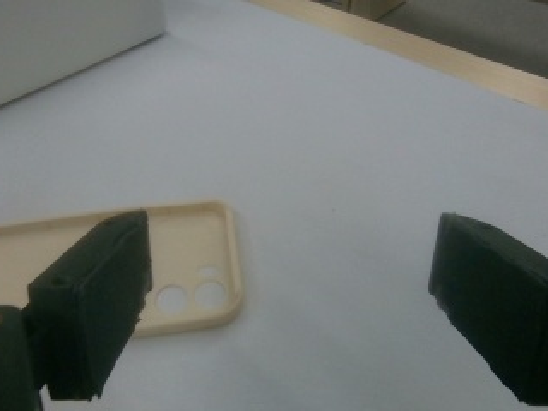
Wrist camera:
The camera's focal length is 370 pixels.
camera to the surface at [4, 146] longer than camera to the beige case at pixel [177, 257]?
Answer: yes
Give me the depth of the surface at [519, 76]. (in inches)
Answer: 14.8 in
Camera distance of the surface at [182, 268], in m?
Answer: 0.213 m
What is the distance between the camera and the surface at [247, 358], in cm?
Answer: 18.2 cm
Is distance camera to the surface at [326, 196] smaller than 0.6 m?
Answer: yes
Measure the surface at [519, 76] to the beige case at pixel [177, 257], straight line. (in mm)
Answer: 373 mm
